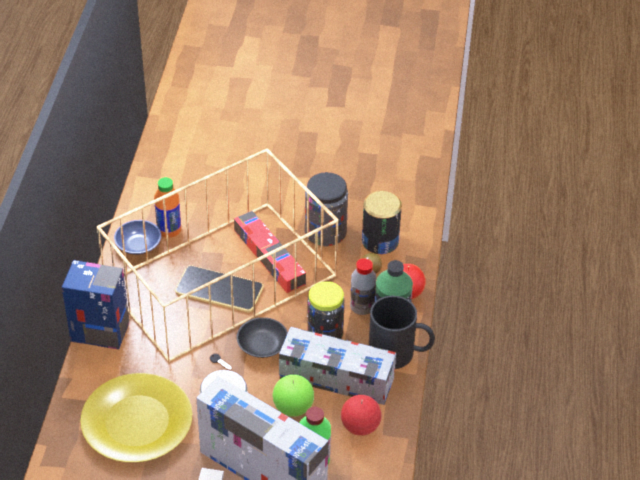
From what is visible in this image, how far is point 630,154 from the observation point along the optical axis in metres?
4.349

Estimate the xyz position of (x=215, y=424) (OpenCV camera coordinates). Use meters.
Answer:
(-0.175, 0.309, 2.450)

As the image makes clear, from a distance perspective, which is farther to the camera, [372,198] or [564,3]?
[564,3]

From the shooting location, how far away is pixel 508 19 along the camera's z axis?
4.797 m

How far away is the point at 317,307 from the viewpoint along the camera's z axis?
264.3 cm

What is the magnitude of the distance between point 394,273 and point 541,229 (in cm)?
155.3

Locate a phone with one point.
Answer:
(219, 288)

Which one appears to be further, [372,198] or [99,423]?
[372,198]

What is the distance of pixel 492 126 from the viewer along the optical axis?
174.28 inches

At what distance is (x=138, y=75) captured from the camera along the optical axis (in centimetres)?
377.1

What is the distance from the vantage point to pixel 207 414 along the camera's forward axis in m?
2.446

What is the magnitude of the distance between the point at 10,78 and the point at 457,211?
4.819 ft

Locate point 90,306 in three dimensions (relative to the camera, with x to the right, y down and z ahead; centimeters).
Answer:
(-41.3, 12.0, 262.9)

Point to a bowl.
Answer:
[137, 237]

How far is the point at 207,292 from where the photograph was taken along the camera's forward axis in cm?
279.5

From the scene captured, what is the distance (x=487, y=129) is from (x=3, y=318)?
1.991 m

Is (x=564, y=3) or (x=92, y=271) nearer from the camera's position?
(x=92, y=271)

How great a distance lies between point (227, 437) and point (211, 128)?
0.893 metres

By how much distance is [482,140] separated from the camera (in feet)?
14.377
